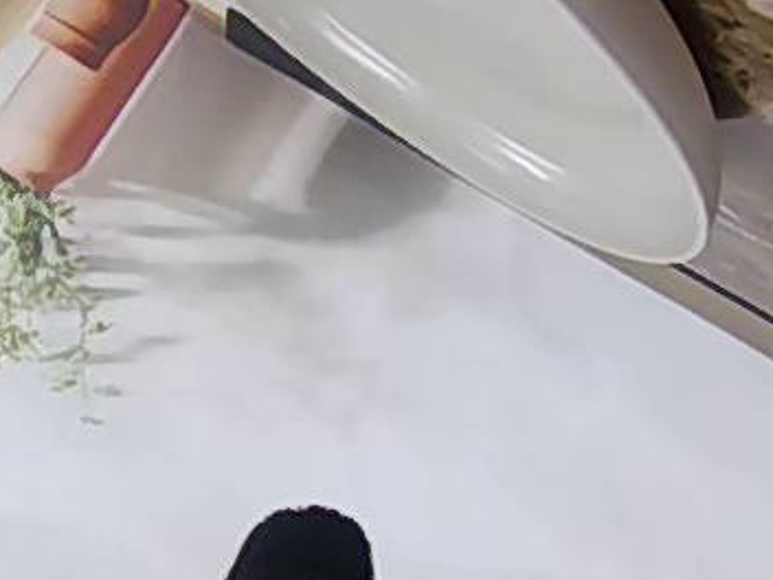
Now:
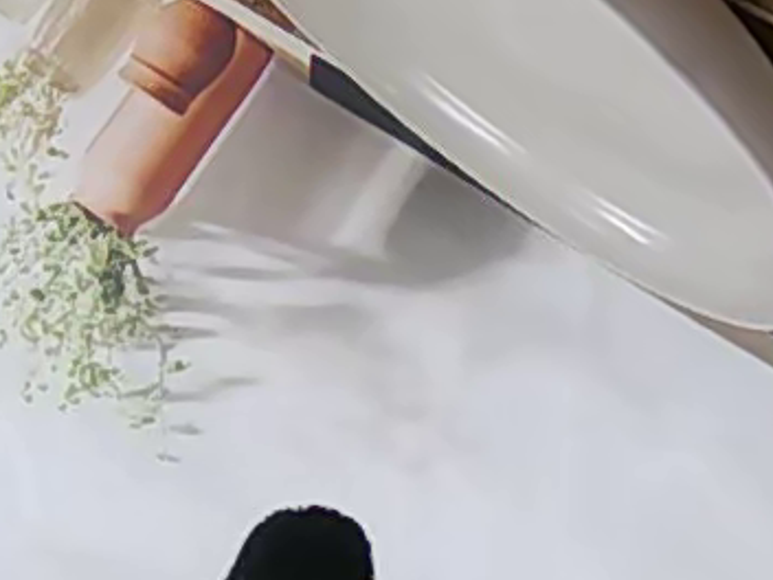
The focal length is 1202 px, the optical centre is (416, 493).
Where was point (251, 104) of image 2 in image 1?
[167, 59]
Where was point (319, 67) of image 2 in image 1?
[234, 18]
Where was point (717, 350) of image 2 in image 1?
[632, 294]
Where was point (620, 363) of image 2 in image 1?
[543, 314]
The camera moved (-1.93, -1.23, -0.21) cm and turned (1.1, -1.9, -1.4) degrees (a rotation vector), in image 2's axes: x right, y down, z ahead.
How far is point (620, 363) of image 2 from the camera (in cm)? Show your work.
Match in image 1: (543, 314)
Lens distortion: small
Corrected for the turn = (543, 314) rotated by (-1.1, 1.9, 1.4) degrees = (587, 340)
Parallax in x = 587 − 620 = -33 px
Pixels from centre = 587 − 416 = 171 px
Depth = (focal length × move right − pixels from centre × move ahead) / parallax = (1202 × (-1.93) − 171 × (-0.21)) / (-33) = (-2319.86 − (-35.91)) / (-33) = -2283.95 / (-33) = 69.2 cm
